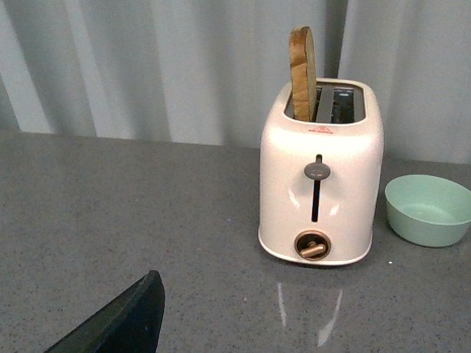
The toaster sits 27.4 centimetres from the gripper's fingertips.
